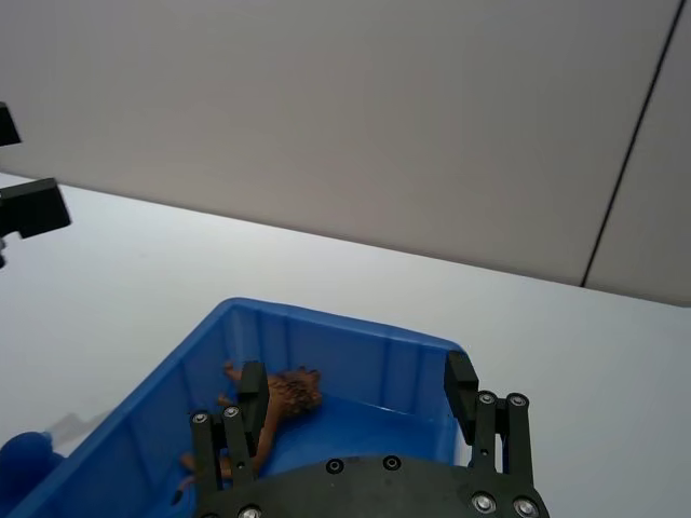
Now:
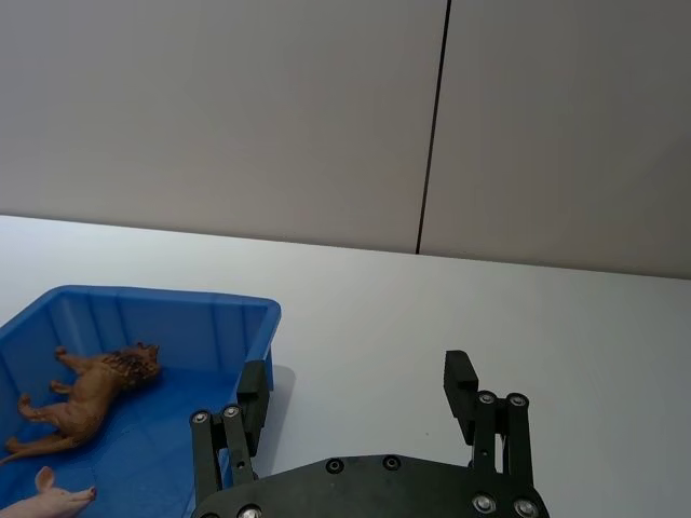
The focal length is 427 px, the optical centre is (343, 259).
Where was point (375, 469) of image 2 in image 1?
on the gripper
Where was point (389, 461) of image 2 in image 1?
on the gripper
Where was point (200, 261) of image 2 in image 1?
[344, 273]
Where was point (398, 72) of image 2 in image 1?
[598, 80]
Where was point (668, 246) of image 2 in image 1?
out of view
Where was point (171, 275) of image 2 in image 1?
[316, 286]
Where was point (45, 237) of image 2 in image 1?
[197, 233]
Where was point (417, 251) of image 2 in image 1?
[584, 284]
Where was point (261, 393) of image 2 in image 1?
on the gripper
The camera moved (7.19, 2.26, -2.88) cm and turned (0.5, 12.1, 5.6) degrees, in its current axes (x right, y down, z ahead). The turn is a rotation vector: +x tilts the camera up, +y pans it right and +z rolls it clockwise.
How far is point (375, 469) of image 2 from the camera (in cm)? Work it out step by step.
Same point in image 1: it moves with the camera, so can't triangulate
Estimated depth ≈ 11.0 cm
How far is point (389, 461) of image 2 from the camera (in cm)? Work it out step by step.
Same point in image 1: it moves with the camera, so can't triangulate
Estimated depth ≈ 11.3 cm
